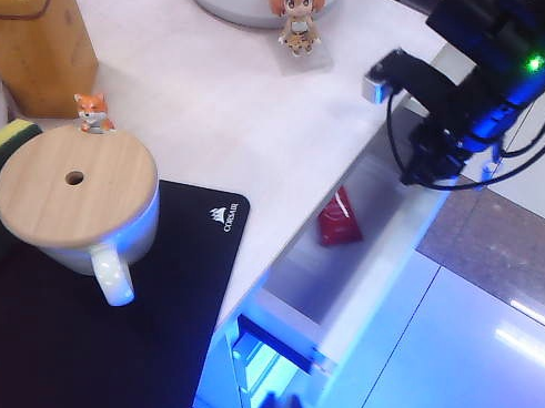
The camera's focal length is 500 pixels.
**Question:** If a banner gradually covered the image from the top down, which of the white mug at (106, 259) or the wooden lid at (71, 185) would be hidden first?
**Answer:** the wooden lid

**Question:** If a hand at the photo's centre retreats from the white mug, does it go right or left?
**Answer:** right

**Question:** Suppose you stand behind the camera facing the same way. Which shoulder, right or left, is the wooden lid closer to?
**Answer:** left

**Question:** Starting at the middle of the photo, does the path to the white mug head away from or towards the left border?
**Answer:** towards

